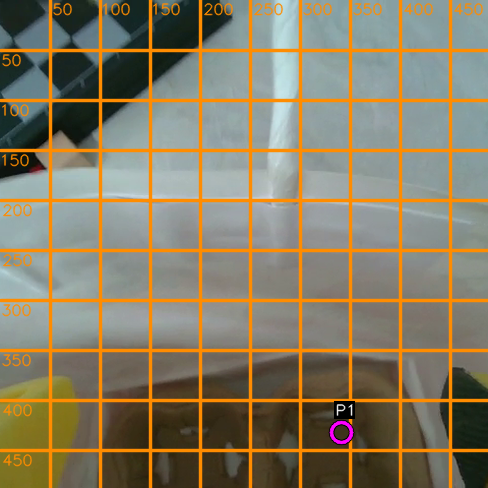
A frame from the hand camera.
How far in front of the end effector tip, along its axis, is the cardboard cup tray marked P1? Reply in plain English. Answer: Measured along the approach axis, the fingertips are short of the cardboard cup tray marked P1 by 125 millimeters.
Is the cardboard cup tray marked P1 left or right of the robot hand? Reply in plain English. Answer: Relative to the gripper, the cardboard cup tray marked P1 is on the right.
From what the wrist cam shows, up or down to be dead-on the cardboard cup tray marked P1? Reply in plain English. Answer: To face the cardboard cup tray marked P1 head-on, the arm should shift in its camera frame down.
